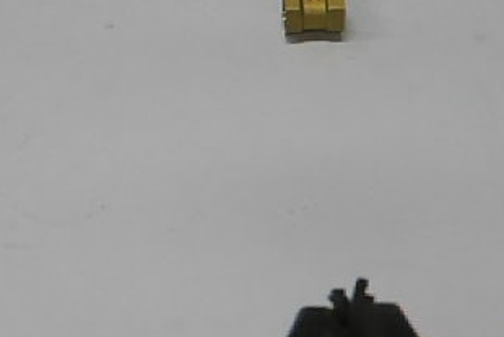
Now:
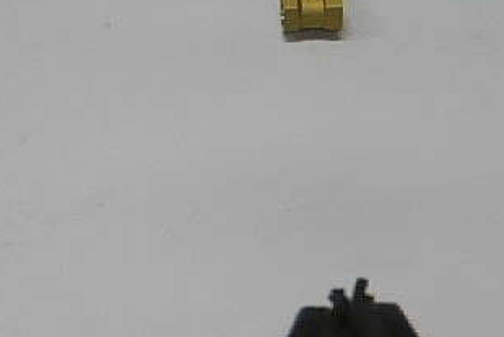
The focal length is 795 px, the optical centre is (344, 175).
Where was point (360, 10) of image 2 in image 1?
[362, 11]
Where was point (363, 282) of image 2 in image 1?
[363, 282]
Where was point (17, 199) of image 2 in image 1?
[18, 200]
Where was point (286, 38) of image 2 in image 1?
[288, 39]
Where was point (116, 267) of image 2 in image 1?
[117, 268]
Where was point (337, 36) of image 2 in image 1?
[339, 37]
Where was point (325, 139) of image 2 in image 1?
[328, 140]
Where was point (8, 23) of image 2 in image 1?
[10, 24]
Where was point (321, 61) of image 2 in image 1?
[323, 62]
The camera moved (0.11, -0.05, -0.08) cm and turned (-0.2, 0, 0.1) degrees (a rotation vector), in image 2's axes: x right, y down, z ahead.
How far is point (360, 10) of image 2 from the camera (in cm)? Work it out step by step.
Match in image 1: (362, 11)
Lens distortion: small
With the camera's turn undone = (362, 11) rotated by (0.2, 0, -0.1) degrees = (362, 8)
Shift in x = 362 - 360 = 2 px, too small to triangulate
Estimated depth: about 47.8 cm
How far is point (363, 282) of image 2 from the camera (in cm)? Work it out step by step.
Match in image 1: (363, 282)
Lens distortion: small
With the camera's turn undone = (363, 282) rotated by (0.2, 0, -0.1) degrees = (363, 279)
Shift in y = 279 - 282 = -3 px, too small to triangulate
Estimated depth: about 36.2 cm
